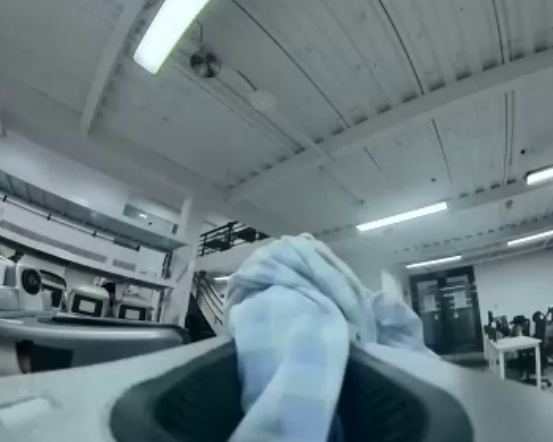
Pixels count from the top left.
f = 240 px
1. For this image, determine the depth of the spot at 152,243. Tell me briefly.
240 centimetres.
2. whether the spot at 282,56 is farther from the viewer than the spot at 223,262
no
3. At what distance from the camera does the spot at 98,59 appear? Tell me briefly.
154 centimetres.
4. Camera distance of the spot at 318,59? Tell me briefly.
Close to 162 centimetres.
